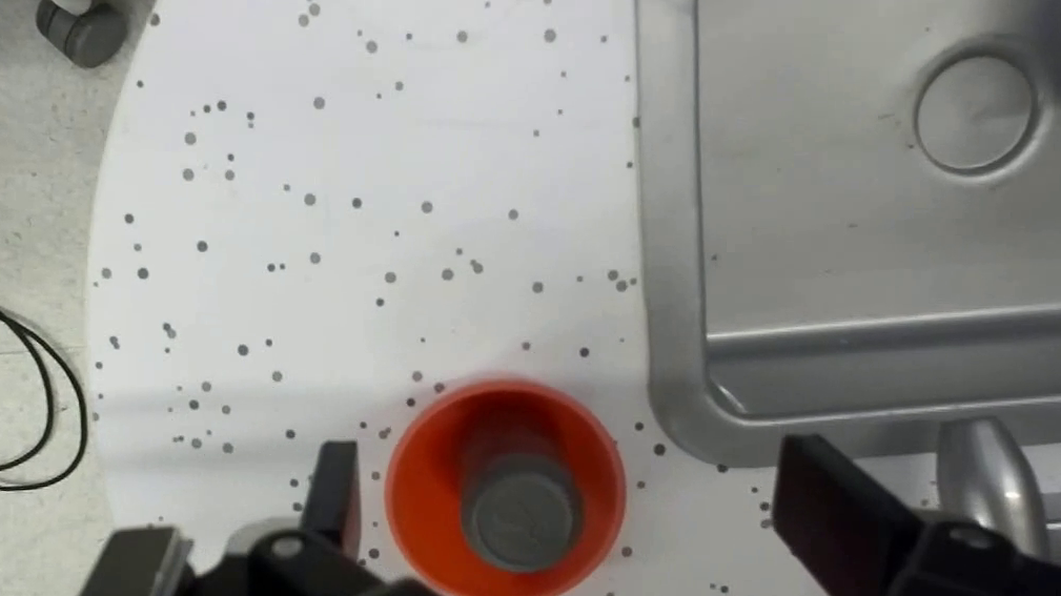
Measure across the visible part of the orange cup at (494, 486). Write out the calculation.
Real span ≈ 5.8 cm
Endpoints: (408, 429), (604, 559)
Apparent span = √((604 - 408)² + (559 - 429)²) = 235 px
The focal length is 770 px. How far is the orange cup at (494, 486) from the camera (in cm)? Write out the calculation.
Depth = focal length · real span / apparent span = 770 · 5.8 / 235 = 19.0 cm
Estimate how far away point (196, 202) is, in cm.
21.6
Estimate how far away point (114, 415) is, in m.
0.23
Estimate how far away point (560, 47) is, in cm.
20.1
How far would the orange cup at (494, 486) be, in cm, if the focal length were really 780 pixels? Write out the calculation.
Depth = focal length · real span / apparent span = 780 · 5.8 / 235 = 19.3 cm
